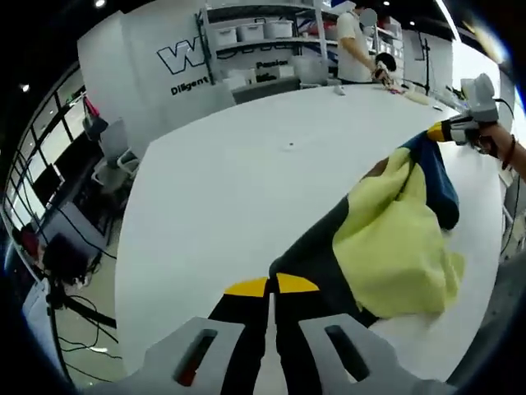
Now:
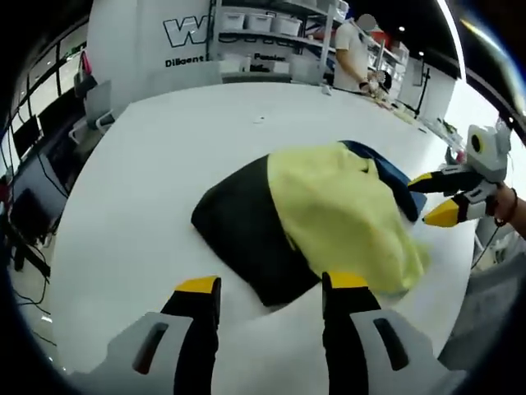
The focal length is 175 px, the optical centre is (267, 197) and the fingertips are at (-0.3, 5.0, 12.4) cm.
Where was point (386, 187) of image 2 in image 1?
[433, 214]
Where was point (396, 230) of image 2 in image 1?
[441, 259]
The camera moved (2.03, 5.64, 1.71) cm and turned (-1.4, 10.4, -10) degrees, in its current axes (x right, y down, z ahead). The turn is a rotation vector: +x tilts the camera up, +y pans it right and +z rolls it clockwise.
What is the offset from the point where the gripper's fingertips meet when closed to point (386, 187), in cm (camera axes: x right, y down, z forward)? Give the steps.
Same point in image 1: (433, 214)
Lens distortion: too large to triangulate
Depth by eye ≈ 18.3 cm
Right of the camera ≈ 15.2 cm
Down from the camera ≈ -1.3 cm
From the fingertips = (right, down, depth) - fingertips = (15.2, -1.3, 18.3) - (-0.3, 5.0, 12.4) = (15.5, -6.3, 5.9) cm
Between the fingers? no
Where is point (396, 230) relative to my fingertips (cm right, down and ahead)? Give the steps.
Same point in image 1: (441, 259)
Lens distortion: too large to triangulate
Depth by eye ≈ 14.9 cm
Right of the camera ≈ 14.1 cm
Down from the camera ≈ 3.6 cm
From the fingertips = (right, down, depth) - fingertips = (14.1, 3.6, 14.9) - (-0.3, 5.0, 12.4) = (14.4, -1.4, 2.5) cm
Between the fingers? no
